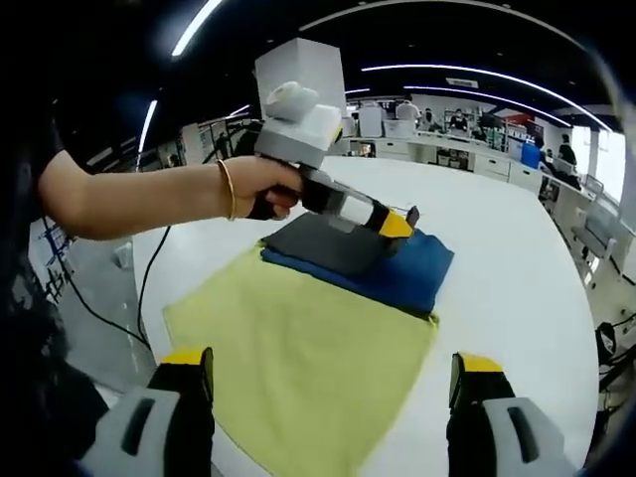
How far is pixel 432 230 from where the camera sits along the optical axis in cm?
39.4

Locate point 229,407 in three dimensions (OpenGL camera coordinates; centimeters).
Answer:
(-10.4, -15.9, -15.9)

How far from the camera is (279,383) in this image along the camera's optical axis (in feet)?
0.61

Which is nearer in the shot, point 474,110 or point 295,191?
point 295,191

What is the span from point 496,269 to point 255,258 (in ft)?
1.42

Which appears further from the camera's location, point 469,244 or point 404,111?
point 404,111

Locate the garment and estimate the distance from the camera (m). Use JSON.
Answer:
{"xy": [397, 273], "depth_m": 0.295}

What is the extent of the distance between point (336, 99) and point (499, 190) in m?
3.04

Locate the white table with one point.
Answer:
(517,278)

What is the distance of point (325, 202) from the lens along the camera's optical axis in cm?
17.9

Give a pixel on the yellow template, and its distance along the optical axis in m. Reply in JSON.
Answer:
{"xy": [297, 358], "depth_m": 0.209}

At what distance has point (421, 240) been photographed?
1.153 ft

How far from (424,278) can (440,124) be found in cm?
564.5

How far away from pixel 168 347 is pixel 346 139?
9.024 feet

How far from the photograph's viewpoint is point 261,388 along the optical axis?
180 mm

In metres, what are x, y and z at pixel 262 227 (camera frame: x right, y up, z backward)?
(-0.158, 0.070, -0.487)

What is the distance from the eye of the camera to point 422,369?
17.9 cm

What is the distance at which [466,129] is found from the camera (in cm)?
394.7

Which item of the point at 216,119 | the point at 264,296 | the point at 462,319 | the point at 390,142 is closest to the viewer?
the point at 462,319

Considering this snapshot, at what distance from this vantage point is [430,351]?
194 millimetres
